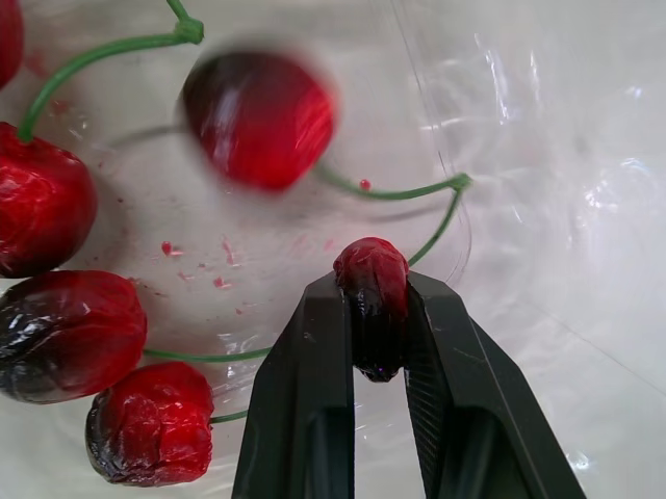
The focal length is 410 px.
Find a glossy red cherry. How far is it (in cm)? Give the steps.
Pixel: (147, 425)
Edge pixels: (86, 424), (209, 424)
Apparent span = 209 - 86 = 123 px
Real span ≈ 3.0 cm
Distance from the camera = focal length * real span / apparent span = 410 * 3.0 / 123 = 10.0 cm
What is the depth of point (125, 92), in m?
0.092
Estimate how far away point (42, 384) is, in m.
0.084
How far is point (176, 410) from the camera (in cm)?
10.2
